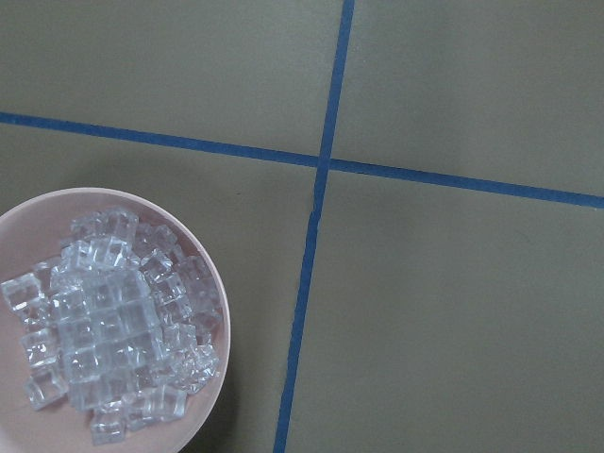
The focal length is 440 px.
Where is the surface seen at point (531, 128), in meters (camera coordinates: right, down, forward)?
(0.205, -0.086, 0.391)

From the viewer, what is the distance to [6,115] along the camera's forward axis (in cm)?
40.7

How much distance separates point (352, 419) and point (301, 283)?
126 millimetres

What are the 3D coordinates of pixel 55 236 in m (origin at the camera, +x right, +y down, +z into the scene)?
(-0.197, 0.009, 0.347)

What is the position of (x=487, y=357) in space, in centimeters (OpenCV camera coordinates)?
(16.1, 11.5, 38.1)

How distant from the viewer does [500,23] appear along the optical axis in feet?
1.304

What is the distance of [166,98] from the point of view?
0.403 m

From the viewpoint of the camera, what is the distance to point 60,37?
0.410 meters

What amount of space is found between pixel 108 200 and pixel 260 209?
5.06 inches

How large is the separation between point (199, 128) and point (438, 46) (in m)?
0.231

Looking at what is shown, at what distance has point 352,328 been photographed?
38.5 centimetres

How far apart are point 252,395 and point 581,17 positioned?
1.484 ft

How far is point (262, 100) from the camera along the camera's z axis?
0.400 m

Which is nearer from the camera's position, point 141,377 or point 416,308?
point 141,377

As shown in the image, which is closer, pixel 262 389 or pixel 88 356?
pixel 88 356

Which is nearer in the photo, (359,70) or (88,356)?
(88,356)

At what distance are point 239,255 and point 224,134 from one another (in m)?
0.111

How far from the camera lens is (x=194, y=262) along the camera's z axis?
1.136 feet

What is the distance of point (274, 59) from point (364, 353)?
278 millimetres

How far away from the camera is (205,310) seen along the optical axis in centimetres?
34.1

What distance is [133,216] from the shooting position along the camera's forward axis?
1.114ft
